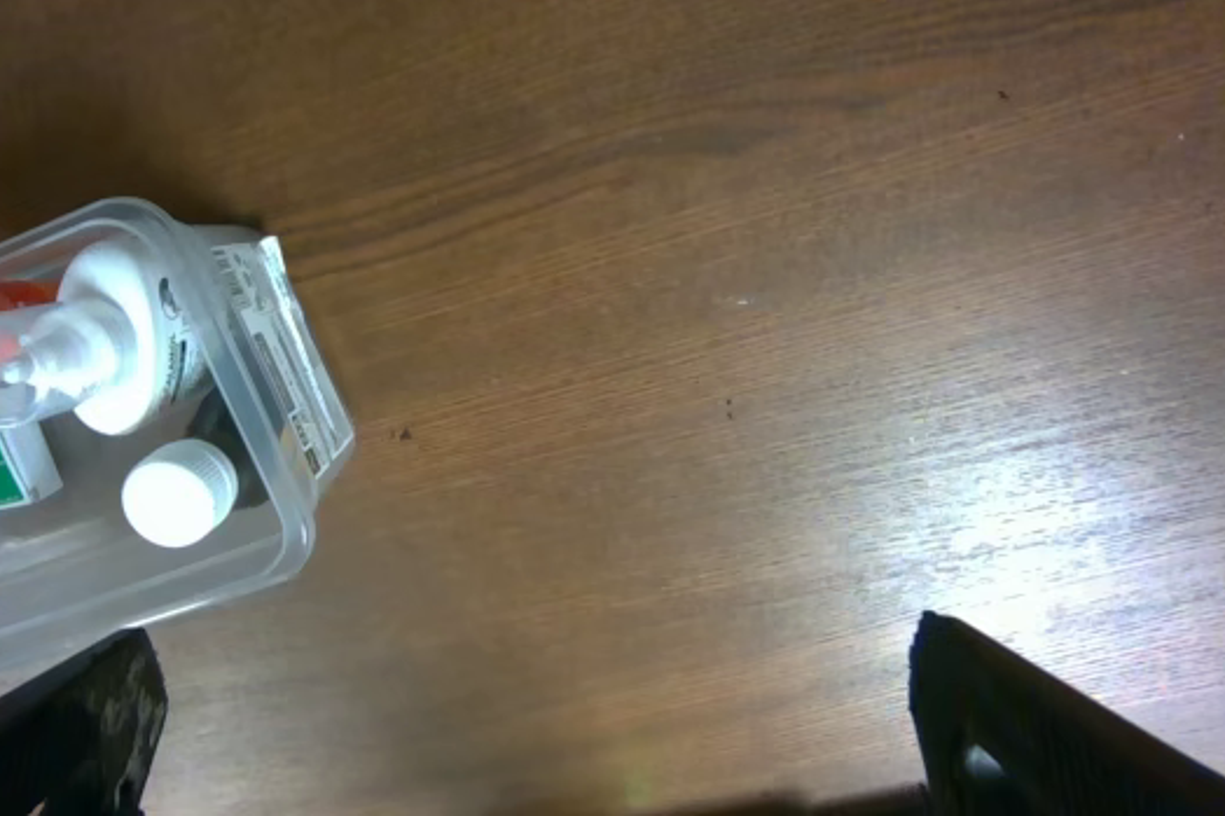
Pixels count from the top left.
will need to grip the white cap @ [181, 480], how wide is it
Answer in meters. Roughly 0.035 m.
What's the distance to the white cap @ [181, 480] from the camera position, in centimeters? 22.9 cm or so.
